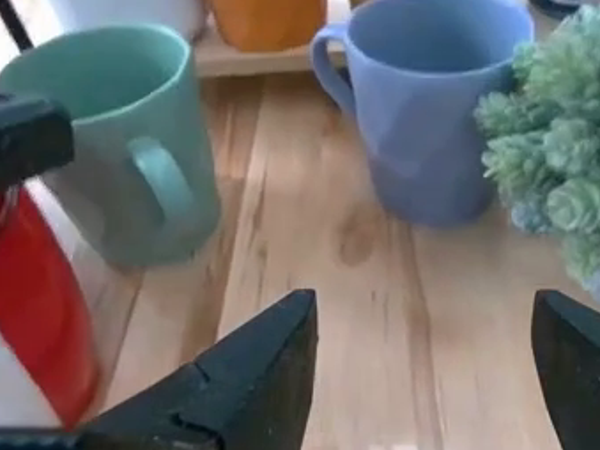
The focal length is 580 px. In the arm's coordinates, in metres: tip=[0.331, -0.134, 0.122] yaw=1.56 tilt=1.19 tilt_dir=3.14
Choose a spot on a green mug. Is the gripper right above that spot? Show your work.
Green mug: pixel (135, 192)
Spot straight below the gripper: below the picture
Error right in the picture ~ -0.123 m
Error up in the picture ~ 0.131 m
Picture right, in the arm's axes = (cos(yaw), sin(yaw)) = (cos(1.56), sin(1.56)) = (0.011, 1.000)
Picture up, in the arm's axes = (-sin(yaw), cos(yaw)) = (-1.000, 0.011)
Move = error right * picture right + error up * picture up = -0.123 * (0.011, 1.000) + 0.131 * (-1.000, 0.011) = (-0.132, -0.122) m
Target = tip + move = (0.331, -0.134) + (-0.132, -0.122) = (0.199, -0.256) m
Length of the move = sqrt((-0.132)**2 + (-0.122)**2) = 0.180 m
Lined up (within 0.02 m)? 0.180 >= 0.02, so no
